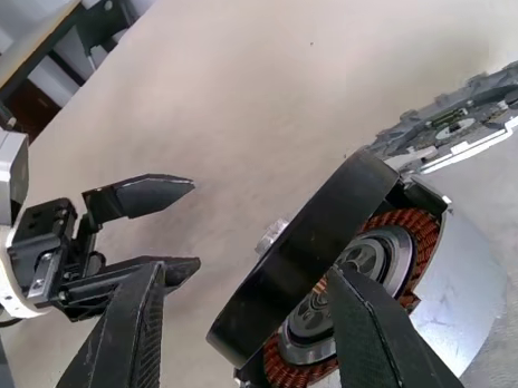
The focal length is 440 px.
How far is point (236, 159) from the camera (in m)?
0.341
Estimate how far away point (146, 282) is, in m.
0.090
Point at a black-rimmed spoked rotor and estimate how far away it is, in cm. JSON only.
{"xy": [309, 250], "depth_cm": 9.8}
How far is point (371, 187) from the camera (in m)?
0.101
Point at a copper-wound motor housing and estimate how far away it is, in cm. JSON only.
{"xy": [428, 279], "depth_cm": 11.4}
